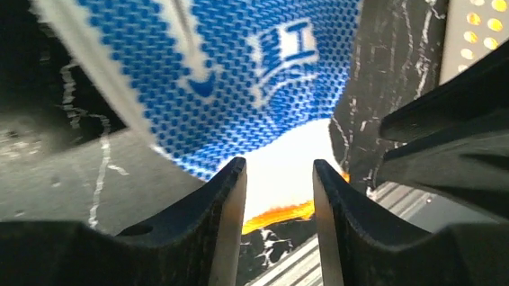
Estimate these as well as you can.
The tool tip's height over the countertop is 4.6 centimeters.
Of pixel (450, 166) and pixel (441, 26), pixel (441, 26) is lower.
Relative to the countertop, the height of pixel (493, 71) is 8.7 centimeters.
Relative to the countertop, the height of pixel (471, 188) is 10.1 centimeters.
